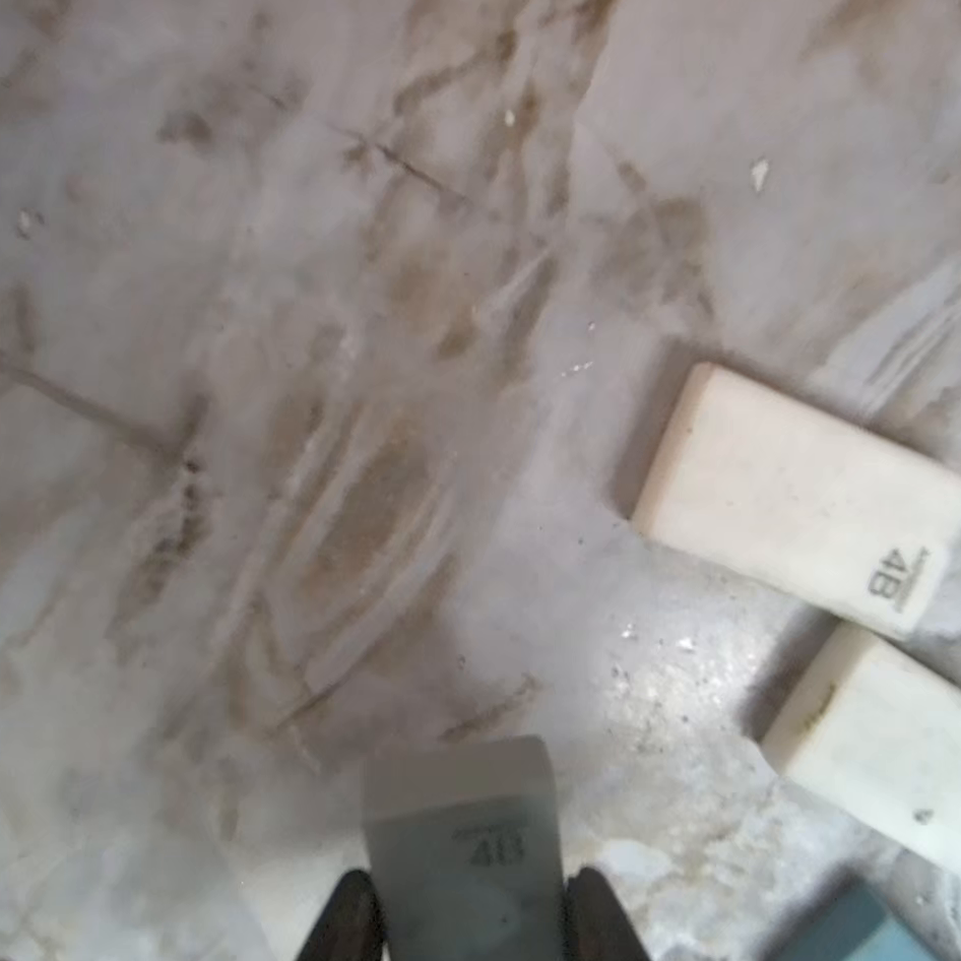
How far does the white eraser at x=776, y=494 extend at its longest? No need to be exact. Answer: Approximately 4 cm.
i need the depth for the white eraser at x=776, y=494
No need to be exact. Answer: Approximately 10 cm.
